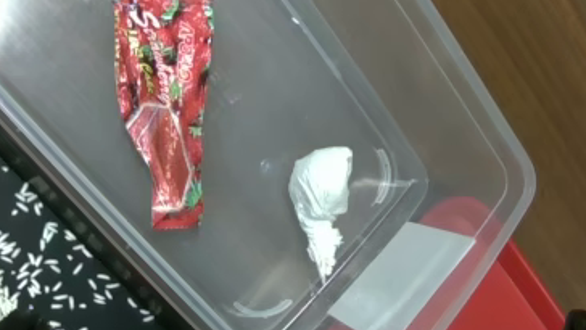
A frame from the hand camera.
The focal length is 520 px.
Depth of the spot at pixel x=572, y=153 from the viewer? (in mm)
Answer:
469 millimeters
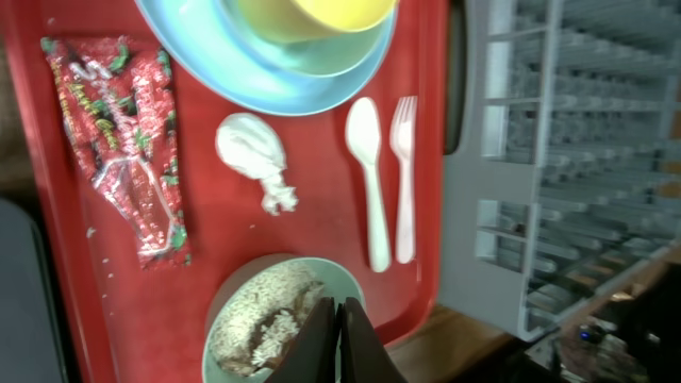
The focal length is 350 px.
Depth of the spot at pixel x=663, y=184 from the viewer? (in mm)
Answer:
581 millimeters
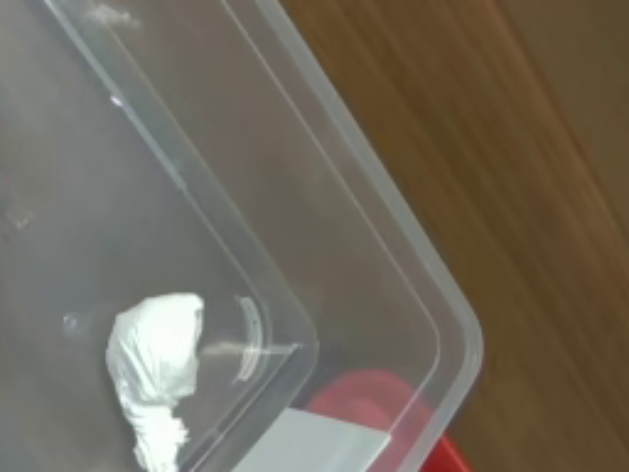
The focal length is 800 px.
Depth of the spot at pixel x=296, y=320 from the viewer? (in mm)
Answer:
383 millimeters
